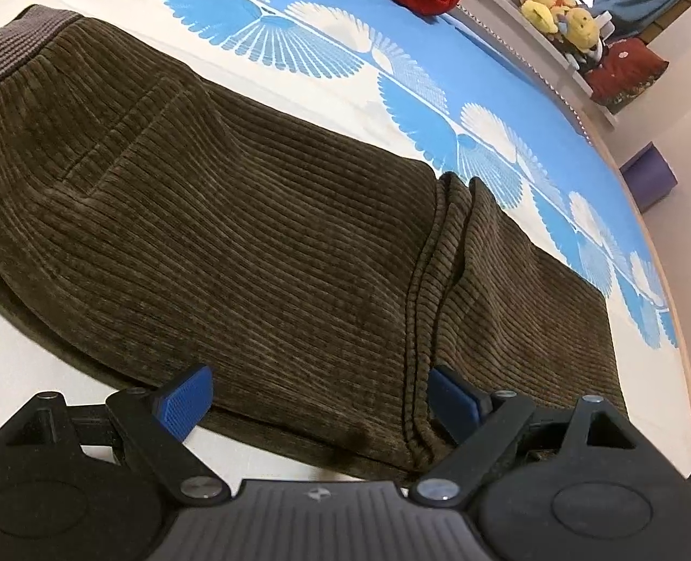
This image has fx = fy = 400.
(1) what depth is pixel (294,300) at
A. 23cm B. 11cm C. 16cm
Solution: A
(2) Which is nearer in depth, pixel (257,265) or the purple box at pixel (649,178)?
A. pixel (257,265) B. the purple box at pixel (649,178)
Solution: A
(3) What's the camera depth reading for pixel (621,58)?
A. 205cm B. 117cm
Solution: B
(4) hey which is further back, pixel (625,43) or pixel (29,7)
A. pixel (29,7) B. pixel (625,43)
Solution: B
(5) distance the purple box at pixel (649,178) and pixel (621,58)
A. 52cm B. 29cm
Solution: A
